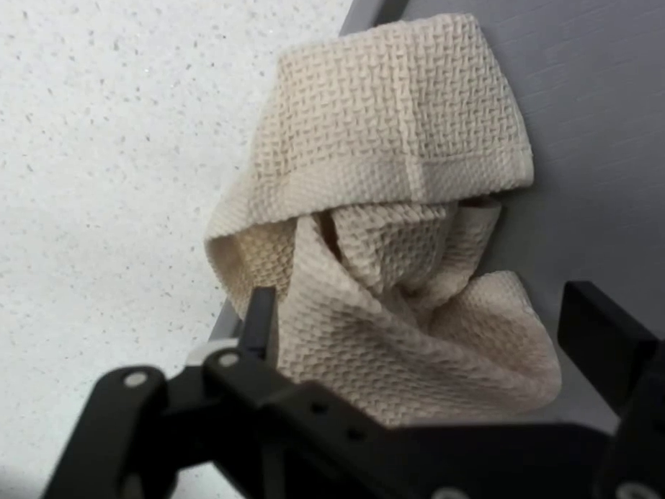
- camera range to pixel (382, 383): 0.208 m
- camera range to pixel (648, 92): 0.226 m
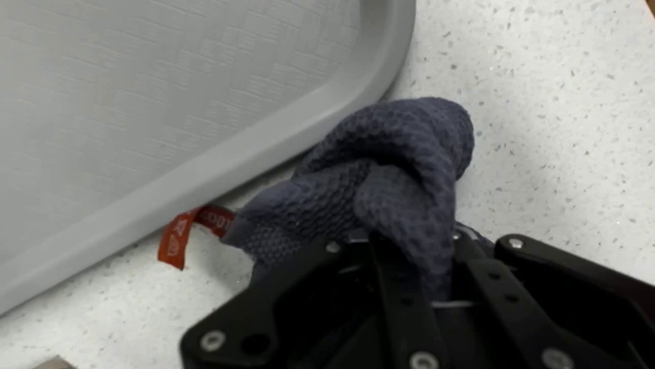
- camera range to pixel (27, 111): 0.171 m
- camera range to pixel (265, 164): 0.166 m
